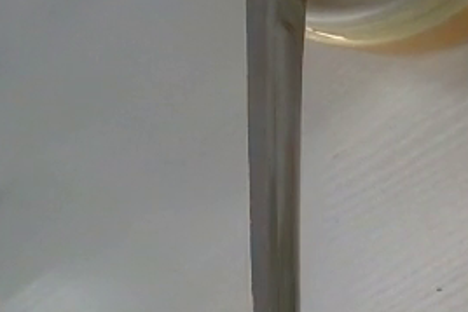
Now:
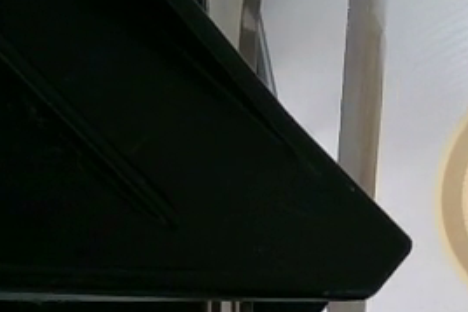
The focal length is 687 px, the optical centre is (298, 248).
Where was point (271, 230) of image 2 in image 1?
moved
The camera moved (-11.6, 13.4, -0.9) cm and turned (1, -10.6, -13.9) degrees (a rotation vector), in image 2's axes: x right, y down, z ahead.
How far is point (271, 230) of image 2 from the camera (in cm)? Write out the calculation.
Match in image 1: it moved, so can't triangulate
Depth by eye ≈ 9.7 cm
